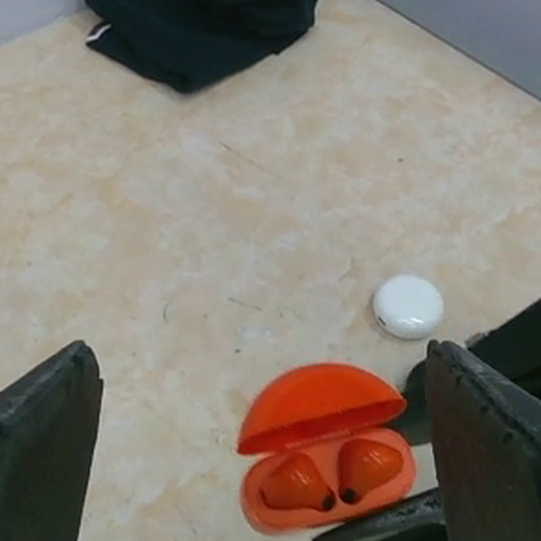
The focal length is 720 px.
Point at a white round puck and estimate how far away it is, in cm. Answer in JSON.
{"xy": [407, 306], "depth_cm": 49.7}
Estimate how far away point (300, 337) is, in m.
0.496
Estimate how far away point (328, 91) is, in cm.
66.3
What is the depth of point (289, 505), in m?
0.185
